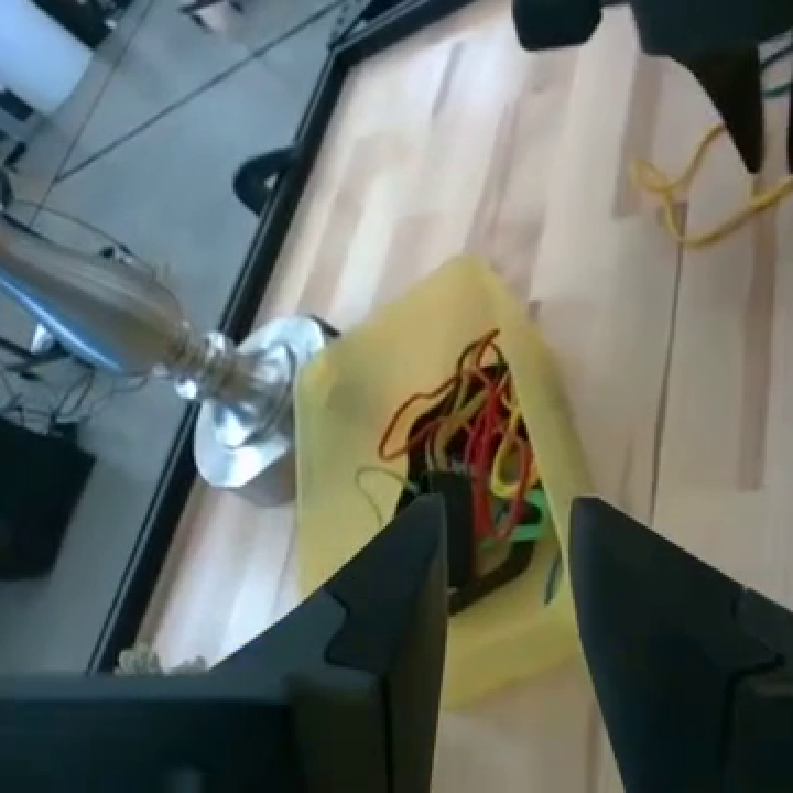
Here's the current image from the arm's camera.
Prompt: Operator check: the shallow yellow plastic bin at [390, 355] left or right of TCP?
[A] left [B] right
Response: [A]

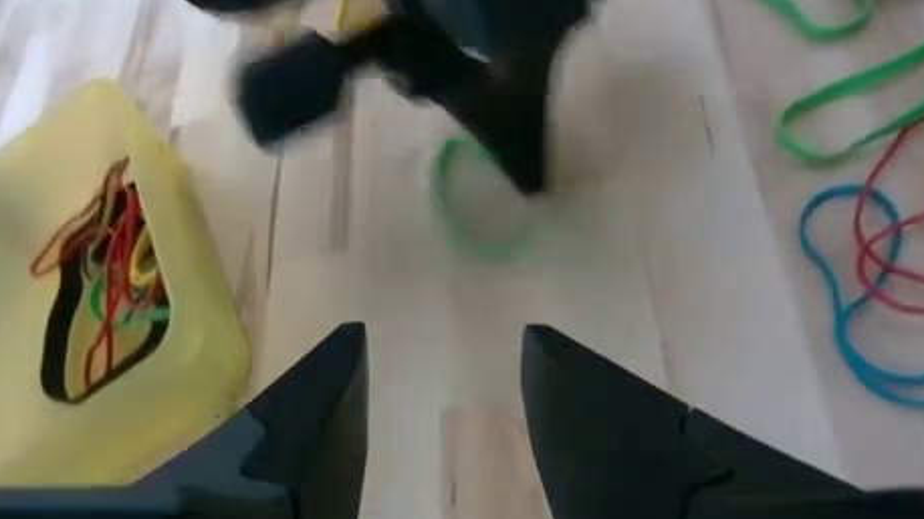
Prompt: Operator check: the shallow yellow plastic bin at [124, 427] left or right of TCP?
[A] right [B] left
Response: [B]

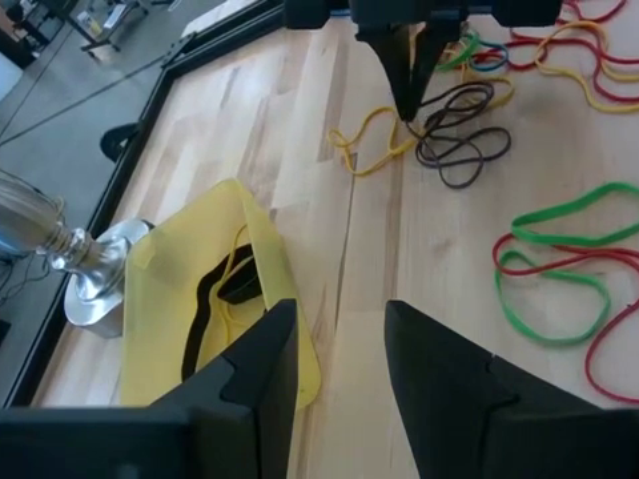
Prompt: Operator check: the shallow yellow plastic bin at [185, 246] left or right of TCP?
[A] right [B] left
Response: [B]

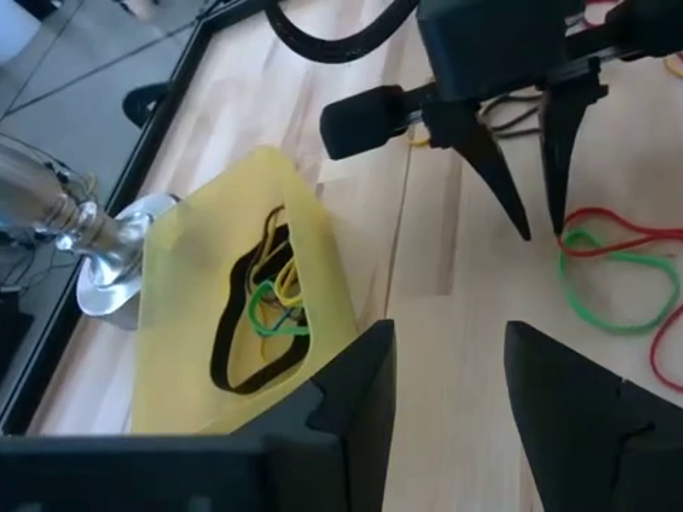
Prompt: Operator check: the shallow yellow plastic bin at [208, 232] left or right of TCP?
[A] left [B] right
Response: [A]

